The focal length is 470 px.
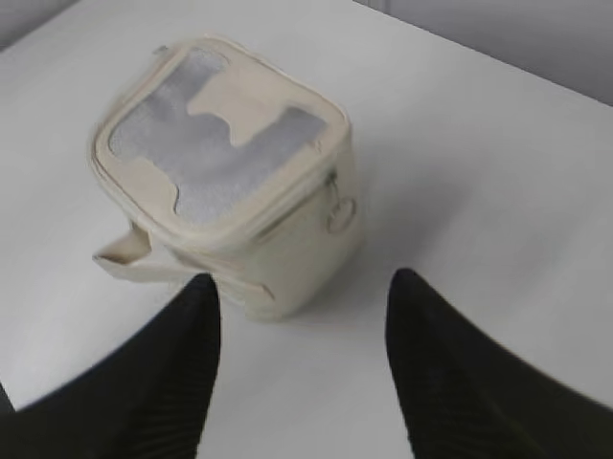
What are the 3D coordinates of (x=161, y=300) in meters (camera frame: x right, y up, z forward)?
(-0.127, -0.077, 0.409)

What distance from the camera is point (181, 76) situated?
351mm

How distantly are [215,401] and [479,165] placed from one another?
28.8 centimetres

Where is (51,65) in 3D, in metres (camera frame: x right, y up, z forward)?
(-0.344, 0.196, 0.633)

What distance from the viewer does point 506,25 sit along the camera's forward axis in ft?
1.68

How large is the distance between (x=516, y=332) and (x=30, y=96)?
2.027 ft

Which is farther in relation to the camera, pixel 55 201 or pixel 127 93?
pixel 55 201

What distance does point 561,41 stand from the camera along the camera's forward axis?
0.48 metres

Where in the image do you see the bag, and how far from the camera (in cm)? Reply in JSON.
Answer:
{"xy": [229, 172], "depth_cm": 29.2}

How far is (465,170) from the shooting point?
1.337 ft

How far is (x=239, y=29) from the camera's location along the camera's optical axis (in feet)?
1.93

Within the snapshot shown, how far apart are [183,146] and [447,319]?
256 millimetres

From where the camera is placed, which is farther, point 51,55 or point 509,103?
point 51,55

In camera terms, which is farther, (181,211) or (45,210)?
(45,210)

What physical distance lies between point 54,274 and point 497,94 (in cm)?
45.3

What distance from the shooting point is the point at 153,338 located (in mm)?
87

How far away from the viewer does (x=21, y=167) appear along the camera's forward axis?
1.762 feet

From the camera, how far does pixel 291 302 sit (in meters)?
0.36
